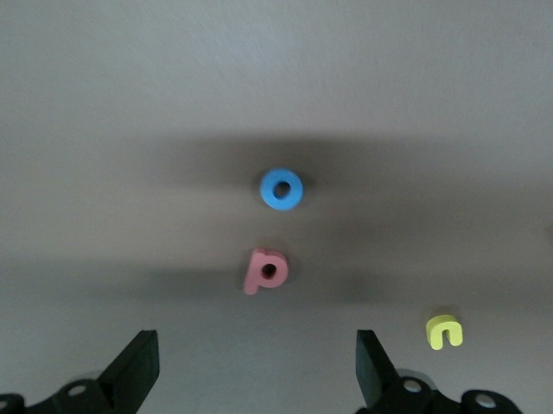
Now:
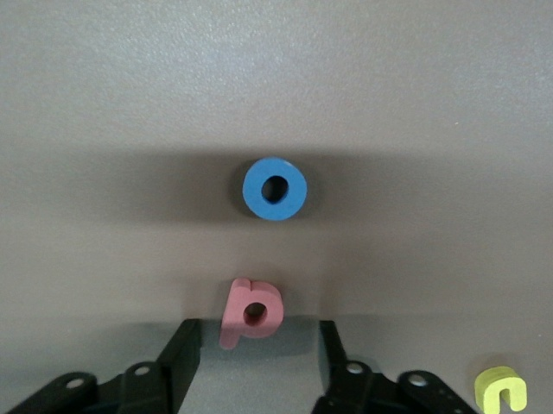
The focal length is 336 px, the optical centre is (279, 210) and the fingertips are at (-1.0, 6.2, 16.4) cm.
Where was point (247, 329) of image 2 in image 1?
[263, 281]
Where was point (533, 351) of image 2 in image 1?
[468, 304]
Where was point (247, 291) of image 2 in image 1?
[263, 256]
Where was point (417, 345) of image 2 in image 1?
[388, 297]
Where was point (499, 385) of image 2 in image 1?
[442, 327]
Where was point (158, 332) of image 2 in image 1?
[196, 277]
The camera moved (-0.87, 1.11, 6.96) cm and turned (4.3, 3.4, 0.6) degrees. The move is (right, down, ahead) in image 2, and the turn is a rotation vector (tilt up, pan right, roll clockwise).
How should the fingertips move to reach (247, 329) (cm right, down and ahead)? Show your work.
Same point in image 1: (263, 281)
Lens distortion: small
Without the rotation = (263, 281) rotated by (-4.3, -3.4, -0.6) degrees = (243, 308)
Disparity in y = 308 - 329 = -21 px
Pixels from centre = 308 - 210 = 98 px
Depth = (focal length * move down - pixels from centre * move ahead) / disparity = (336 * 1.11 - 98 * 6.96) / (-21) = (372.96 - 682.08) / (-21) = -309.12 / (-21) = 14.7 cm
Right of the camera = (x - centre x) * depth / focal length = (247 - 279) * 14.7 / 336 = -1.4 cm
Down from the camera = (y - centre y) * depth / focal length = (329 - 210) * 14.7 / 336 = 5.2 cm
From the fingertips = (right, down, depth) - fingertips = (-1.4, 5.2, 14.7) - (-1.0, 6.2, 16.4) = (-0.4, -1.0, -1.7) cm
If I closed now, would that point be between the fingertips? maybe
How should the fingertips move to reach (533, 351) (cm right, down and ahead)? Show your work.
Same point in image 1: (468, 304)
Lens distortion: small
Without the rotation = (468, 304) rotated by (-4.3, -3.4, -0.6) degrees = (448, 327)
Disparity in x = 448 - 533 = -85 px
Pixels from centre = 448 - 279 = 169 px
Depth = (focal length * move right - pixels from centre * move ahead) / disparity = (336 * (-0.87) - 169 * 6.96) / (-85) = (-292.32 - 1176.24) / (-85) = -1468.56 / (-85) = 17.3 cm
Right of the camera = (x - centre x) * depth / focal length = (533 - 279) * 17.3 / 336 = 13.1 cm
Down from the camera = (y - centre y) * depth / focal length = (351 - 210) * 17.3 / 336 = 7.3 cm
From the fingertips = (right, down, depth) - fingertips = (13.1, 7.3, 17.3) - (-1.0, 6.2, 16.4) = (14.1, 1.1, 0.9) cm
If I closed now, would that point be between the fingertips? no
